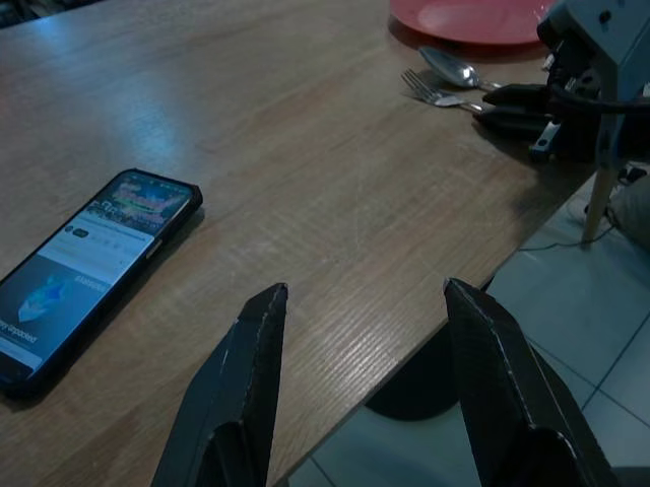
Operator: What depth does the camera see the phone at (85, 268) at? Reply in plain English.
Robot: The phone at (85, 268) is at a depth of 9.5 inches.
Operator: Which object lies further away from the lens, the spot at (147, 33) or the spot at (515, 180)? Reply in plain English.
Robot: Of the two, the spot at (147, 33) and the spot at (515, 180), the farther is the spot at (147, 33).
Operator: i need the depth for the spot at (378, 280)
Reply in plain English.
Robot: The distance from the camera to the spot at (378, 280) comes out to 9.4 inches.
